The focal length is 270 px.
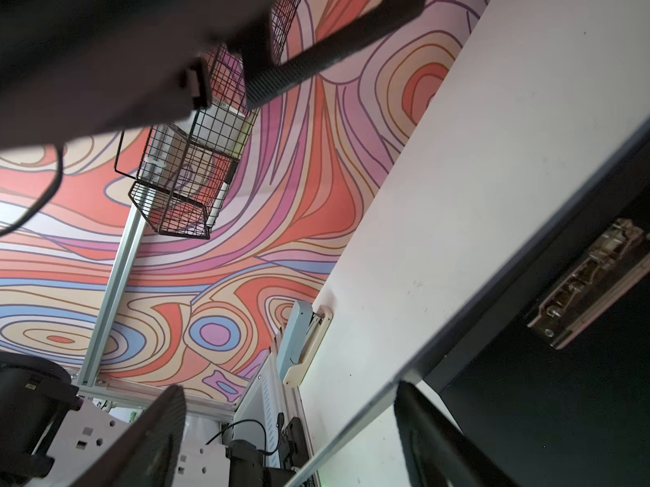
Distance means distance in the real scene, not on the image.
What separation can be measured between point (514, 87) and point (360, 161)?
250mm

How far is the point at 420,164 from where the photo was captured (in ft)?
1.460

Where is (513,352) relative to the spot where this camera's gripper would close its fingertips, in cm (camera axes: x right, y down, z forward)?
(17.2, 3.7, 16.5)

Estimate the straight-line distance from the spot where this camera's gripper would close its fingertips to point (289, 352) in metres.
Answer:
0.416

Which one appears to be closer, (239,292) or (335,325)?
(335,325)

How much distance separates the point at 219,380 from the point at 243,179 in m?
0.486

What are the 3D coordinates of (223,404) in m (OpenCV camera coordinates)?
(-0.275, 0.403, 0.701)

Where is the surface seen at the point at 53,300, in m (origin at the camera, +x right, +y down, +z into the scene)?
(-0.543, 0.108, 0.474)

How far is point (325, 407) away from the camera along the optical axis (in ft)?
1.404

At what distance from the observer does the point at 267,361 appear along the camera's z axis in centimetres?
64.5

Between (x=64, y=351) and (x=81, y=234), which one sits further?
(x=64, y=351)

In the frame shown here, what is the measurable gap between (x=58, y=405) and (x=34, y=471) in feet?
0.165

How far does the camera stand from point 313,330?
1.640ft

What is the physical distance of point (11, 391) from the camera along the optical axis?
197mm

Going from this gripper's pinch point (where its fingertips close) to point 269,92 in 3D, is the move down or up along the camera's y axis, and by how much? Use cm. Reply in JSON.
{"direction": "up", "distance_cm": 11.2}

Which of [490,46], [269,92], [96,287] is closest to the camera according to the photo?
[269,92]

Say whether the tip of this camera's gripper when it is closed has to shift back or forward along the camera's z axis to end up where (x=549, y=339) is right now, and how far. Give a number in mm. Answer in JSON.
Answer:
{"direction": "forward", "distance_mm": 149}

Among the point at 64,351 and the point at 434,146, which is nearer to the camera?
the point at 434,146

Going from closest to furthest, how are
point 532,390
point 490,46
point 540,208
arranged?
1. point 532,390
2. point 540,208
3. point 490,46

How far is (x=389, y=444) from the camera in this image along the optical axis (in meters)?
0.319

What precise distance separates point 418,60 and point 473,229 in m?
0.337

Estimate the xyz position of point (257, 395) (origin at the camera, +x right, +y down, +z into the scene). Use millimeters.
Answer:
(-160, 333, 623)

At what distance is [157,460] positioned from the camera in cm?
7.1

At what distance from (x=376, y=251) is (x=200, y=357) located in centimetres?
48.4

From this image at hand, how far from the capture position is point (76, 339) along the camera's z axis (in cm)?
51.8

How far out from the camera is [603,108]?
27.4 cm

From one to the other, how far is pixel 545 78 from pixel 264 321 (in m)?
0.596
